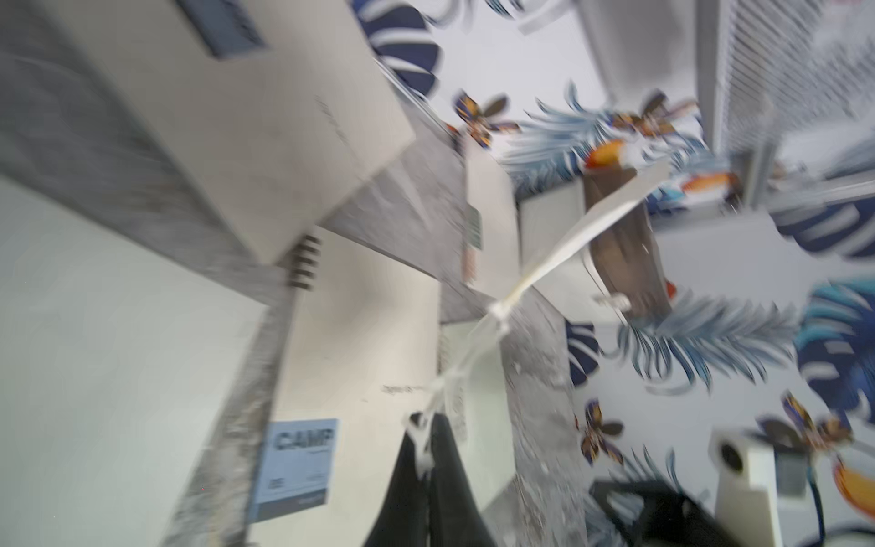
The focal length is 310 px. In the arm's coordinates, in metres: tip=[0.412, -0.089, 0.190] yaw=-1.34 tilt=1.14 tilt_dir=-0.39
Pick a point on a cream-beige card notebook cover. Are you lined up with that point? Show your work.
Cream-beige card notebook cover: at (253, 84)
Spot straight below the gripper: (219, 407)
Error right in the picture: about -0.028 m (measured in the arm's xy plane; from this camera angle, the point appears right of the landing spot)
Error up in the picture: about 0.232 m
Picture right, in the arm's axes = (cos(yaw), sin(yaw)) = (cos(-1.34), sin(-1.34)) = (0.229, -0.973)
Picture up, in the arm's axes = (-sin(yaw), cos(yaw)) = (0.973, 0.229)
Move = error right * picture right + error up * picture up = -0.028 * (0.229, -0.973) + 0.232 * (0.973, 0.229) = (0.219, 0.080) m
Goal = tip + move = (0.412, -0.089) + (0.219, 0.080) = (0.631, -0.009) m
Distance to move = sqrt(0.219^2 + 0.080^2) = 0.233 m
Lined up (within 0.02 m)? 0.233 >= 0.02, so no
